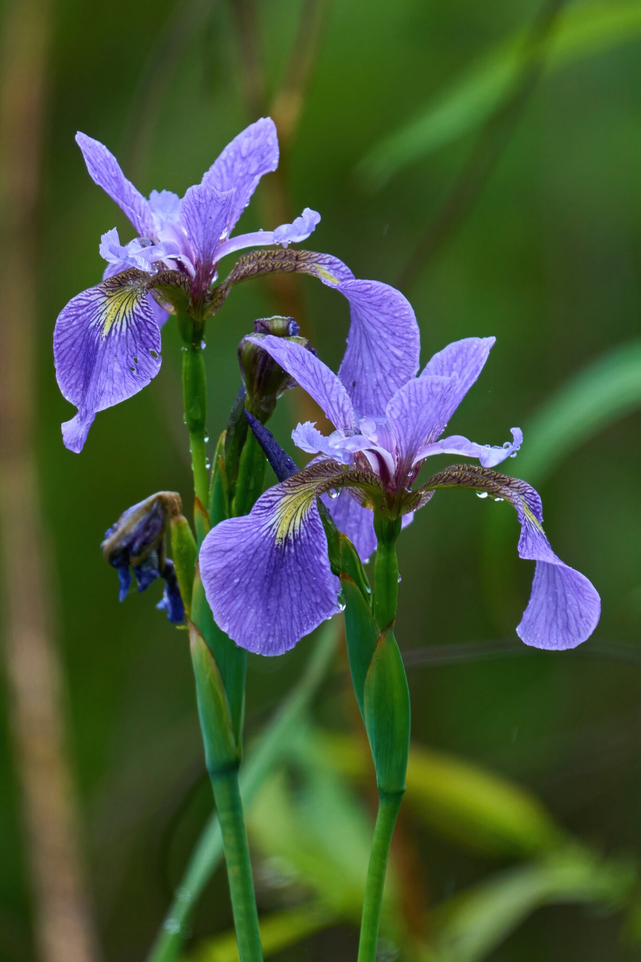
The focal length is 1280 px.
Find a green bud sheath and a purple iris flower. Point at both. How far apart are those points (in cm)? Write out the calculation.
Green bud sheath: at (388, 714), depth ≈ 26.8 cm
Purple iris flower: at (382, 485), depth ≈ 27.6 cm
Offset in the image plane ≈ 4.8 cm
Depth offset = 27.6 - 26.8 = 0.8 cm
Total distance = √(offset in the image plane² + depth offset²) = √(4.8² + 0.8²) = 4.9 cm
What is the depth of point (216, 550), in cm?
25.9
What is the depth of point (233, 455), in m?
0.281
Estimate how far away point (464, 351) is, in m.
0.285
